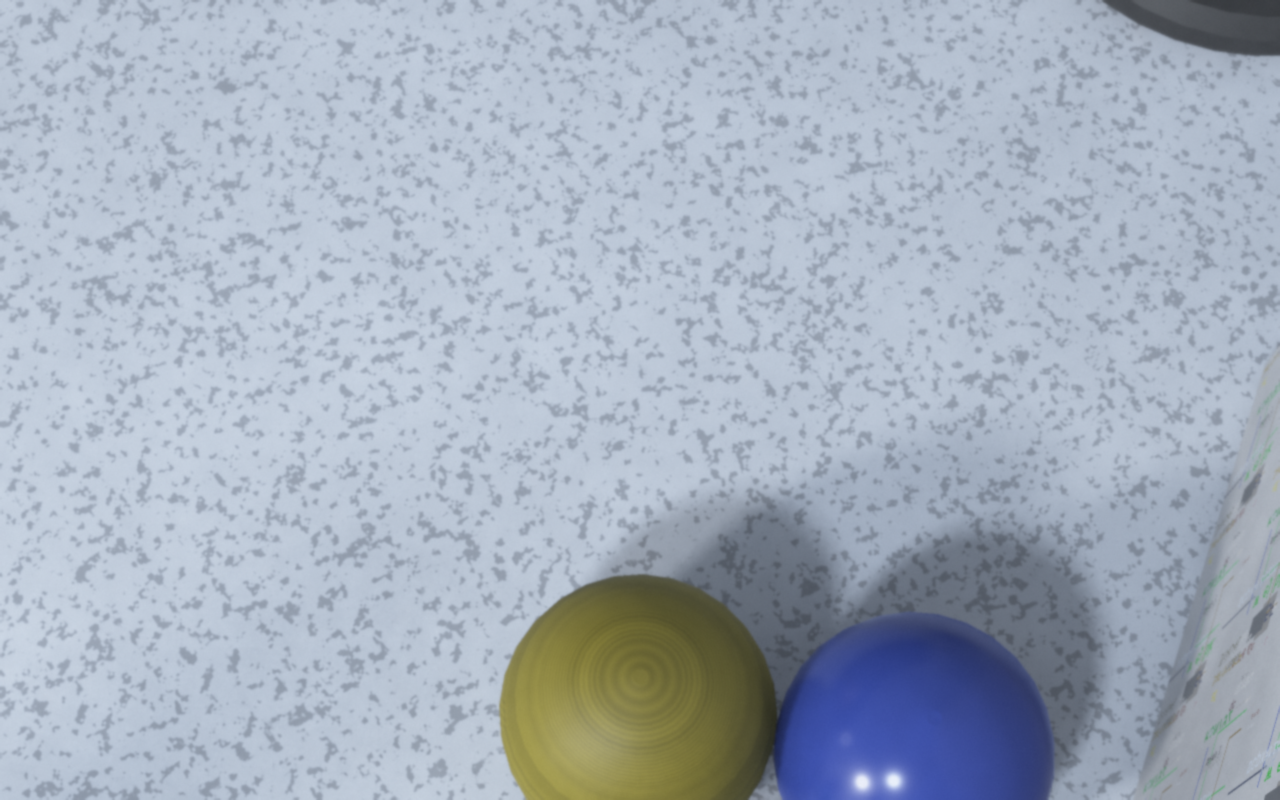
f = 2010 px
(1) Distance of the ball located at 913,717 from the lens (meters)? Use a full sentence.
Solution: Measured from the camera, the ball located at 913,717 is 0.452m away.
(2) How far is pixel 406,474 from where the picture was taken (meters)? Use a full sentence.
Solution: From the viewpoint of this photo, pixel 406,474 is 0.543m away.
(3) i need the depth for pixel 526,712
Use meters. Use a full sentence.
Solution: The estimated depth of pixel 526,712 from the camera is 0.463m.
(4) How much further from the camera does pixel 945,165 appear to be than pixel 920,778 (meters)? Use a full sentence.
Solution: Taking pixel 920,778 as the reference, pixel 945,165 is farther away by 0.134m.
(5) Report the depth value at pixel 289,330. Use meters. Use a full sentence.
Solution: Seen from the camera, pixel 289,330 lies at a depth of 0.559m.
